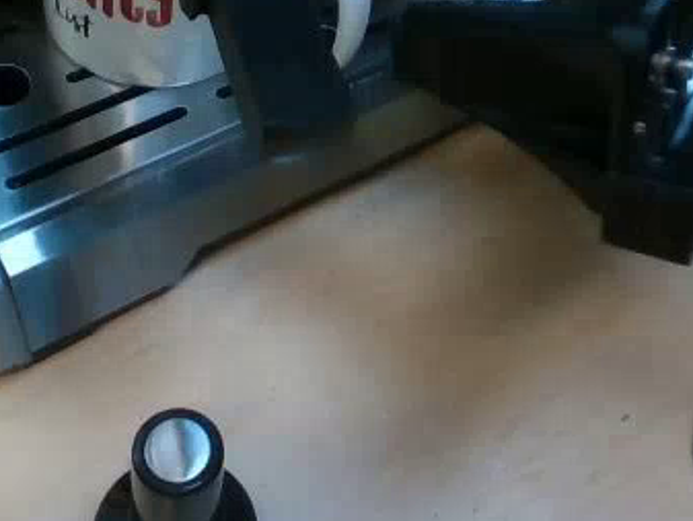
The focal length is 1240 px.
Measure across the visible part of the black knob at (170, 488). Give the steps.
True span ≈ 4.0 cm
Edges: (112, 488), (243, 488)
Span in the image = 243 - 112 = 131 px
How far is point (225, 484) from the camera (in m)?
0.385
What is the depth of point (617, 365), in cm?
43.8
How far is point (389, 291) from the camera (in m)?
0.449
